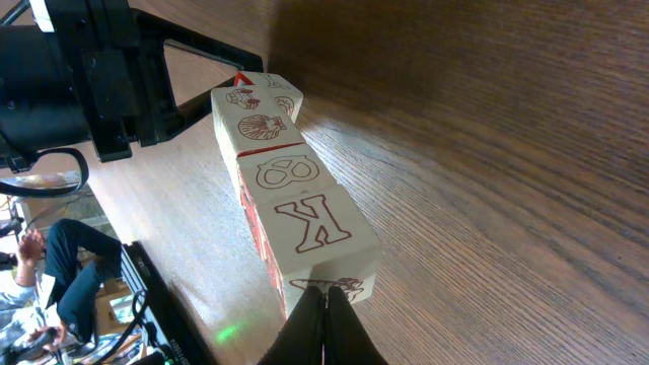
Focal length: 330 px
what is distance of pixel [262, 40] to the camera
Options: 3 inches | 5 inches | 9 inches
9 inches
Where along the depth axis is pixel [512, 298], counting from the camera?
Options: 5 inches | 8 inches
5 inches
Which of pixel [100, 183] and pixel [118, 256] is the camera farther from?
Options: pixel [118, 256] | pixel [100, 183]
pixel [118, 256]
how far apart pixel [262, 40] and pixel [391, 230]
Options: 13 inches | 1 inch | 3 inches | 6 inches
6 inches
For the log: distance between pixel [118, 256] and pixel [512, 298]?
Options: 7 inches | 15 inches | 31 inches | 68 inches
68 inches
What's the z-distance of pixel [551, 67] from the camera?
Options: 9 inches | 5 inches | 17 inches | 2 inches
5 inches
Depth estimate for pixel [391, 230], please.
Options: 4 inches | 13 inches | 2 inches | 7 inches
7 inches
